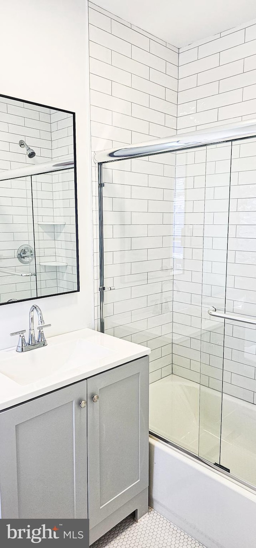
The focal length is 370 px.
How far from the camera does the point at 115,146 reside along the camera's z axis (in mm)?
2174

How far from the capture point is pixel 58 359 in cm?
177

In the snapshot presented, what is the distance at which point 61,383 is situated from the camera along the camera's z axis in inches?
55.1

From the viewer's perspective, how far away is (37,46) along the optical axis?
1.74m

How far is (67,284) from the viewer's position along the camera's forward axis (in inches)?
78.2

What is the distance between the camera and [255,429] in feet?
6.18

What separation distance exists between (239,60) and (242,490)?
2.33m

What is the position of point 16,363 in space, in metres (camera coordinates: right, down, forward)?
(-0.50, 0.40, 1.64)

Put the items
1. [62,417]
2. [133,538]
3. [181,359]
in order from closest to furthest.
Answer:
1. [62,417]
2. [133,538]
3. [181,359]

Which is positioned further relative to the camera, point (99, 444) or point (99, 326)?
point (99, 326)

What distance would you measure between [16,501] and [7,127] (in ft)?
4.95

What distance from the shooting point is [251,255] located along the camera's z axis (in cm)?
178

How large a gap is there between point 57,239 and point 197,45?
5.49 ft

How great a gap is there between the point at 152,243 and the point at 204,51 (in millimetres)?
1379

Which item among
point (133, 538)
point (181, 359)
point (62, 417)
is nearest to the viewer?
point (62, 417)

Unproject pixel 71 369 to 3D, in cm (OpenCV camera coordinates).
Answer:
(-25, 42, 160)

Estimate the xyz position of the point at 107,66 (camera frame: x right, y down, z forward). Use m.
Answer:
(-0.12, -1.17, 2.07)

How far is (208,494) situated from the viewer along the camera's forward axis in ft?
5.43

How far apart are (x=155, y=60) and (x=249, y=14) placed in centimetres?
60

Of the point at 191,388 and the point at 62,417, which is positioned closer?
the point at 62,417

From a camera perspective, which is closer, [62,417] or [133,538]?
[62,417]

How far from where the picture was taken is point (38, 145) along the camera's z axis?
176 cm

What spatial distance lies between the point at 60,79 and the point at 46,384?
1482 mm
